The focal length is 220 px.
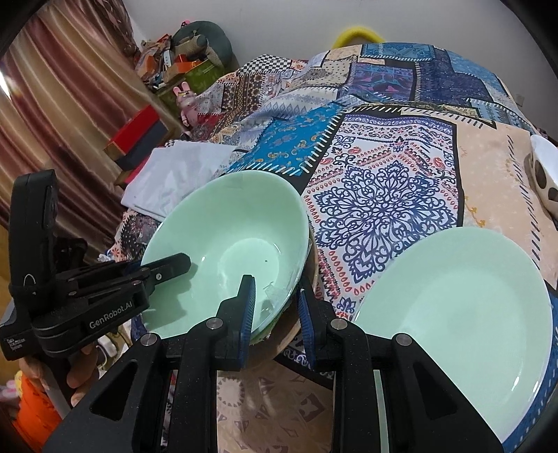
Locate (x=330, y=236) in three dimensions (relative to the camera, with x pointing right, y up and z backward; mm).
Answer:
(52, -4, -193)

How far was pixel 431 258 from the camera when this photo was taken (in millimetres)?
121

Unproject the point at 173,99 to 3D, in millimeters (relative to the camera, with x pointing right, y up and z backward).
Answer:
(-723, 955, -1226)

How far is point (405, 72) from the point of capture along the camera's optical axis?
0.400m

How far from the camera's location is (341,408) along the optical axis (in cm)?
4.1

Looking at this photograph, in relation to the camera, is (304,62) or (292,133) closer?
(292,133)

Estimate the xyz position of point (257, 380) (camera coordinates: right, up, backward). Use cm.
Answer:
(-1.2, -11.6, -14.0)

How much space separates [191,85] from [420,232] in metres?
1.509

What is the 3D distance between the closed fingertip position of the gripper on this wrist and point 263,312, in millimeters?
25

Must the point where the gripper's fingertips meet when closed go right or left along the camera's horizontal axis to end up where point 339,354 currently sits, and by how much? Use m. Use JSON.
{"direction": "right", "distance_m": 0.022}

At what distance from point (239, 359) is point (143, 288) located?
8.3cm

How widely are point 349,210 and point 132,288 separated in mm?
192

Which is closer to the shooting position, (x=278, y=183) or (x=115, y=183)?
(x=278, y=183)

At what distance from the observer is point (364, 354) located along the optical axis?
5.9 centimetres

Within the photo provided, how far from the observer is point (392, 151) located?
216mm

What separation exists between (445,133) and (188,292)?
345 mm

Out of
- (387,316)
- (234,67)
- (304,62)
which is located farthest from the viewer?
(234,67)

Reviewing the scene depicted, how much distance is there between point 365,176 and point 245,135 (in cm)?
40.6

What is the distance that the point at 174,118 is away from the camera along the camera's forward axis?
4.513ft

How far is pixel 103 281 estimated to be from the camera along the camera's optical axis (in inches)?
5.79

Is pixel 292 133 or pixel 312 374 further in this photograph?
pixel 292 133

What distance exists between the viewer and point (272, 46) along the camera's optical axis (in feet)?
3.607

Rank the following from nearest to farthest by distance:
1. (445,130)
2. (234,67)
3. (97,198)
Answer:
(445,130) → (97,198) → (234,67)

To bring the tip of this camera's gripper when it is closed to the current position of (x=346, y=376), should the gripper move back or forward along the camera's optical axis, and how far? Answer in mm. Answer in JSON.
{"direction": "back", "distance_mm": 78}

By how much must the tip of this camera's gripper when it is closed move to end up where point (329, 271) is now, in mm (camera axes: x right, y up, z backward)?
(46, 2, -48)

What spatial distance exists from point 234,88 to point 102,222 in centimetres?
133.3

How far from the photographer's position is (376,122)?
0.251 meters
